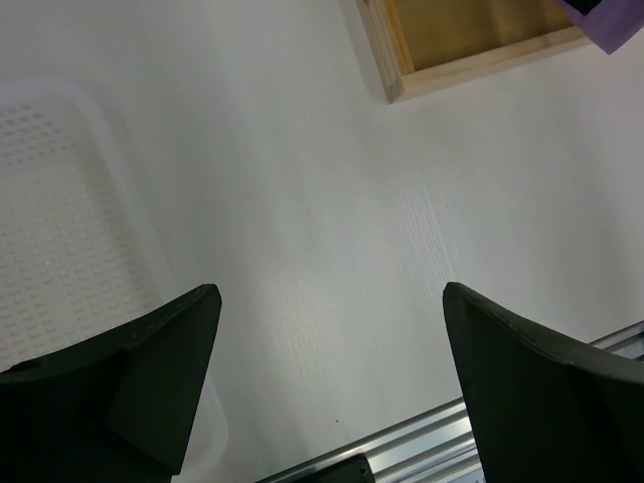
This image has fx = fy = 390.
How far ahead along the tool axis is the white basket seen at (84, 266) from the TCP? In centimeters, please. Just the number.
15.4
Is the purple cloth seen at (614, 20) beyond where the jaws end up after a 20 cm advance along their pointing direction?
Yep.
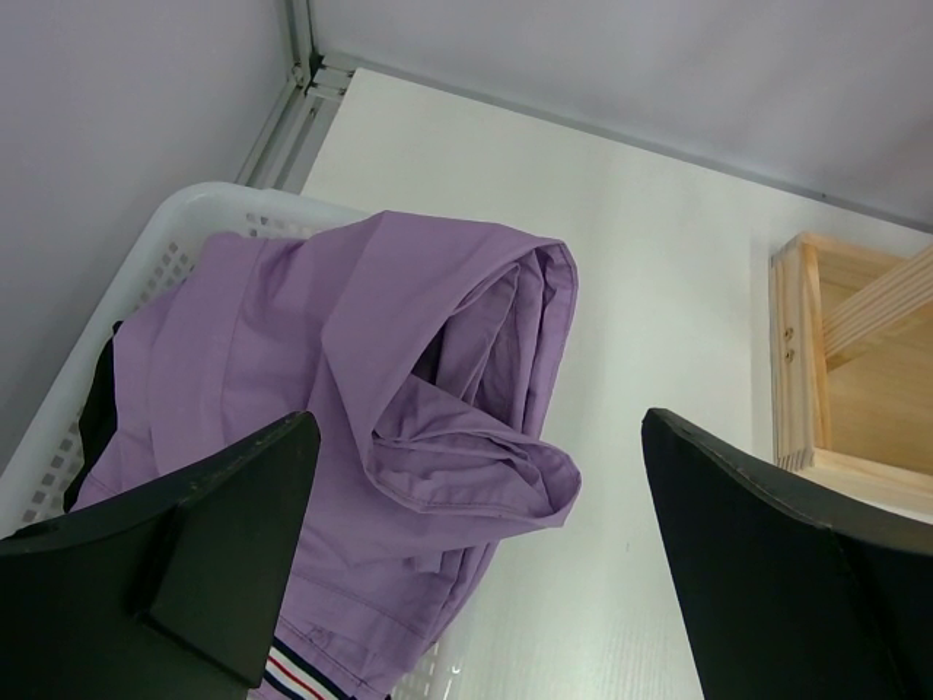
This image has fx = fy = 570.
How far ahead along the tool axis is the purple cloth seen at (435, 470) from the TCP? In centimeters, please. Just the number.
5.1
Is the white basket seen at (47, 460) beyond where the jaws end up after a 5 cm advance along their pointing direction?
Yep.
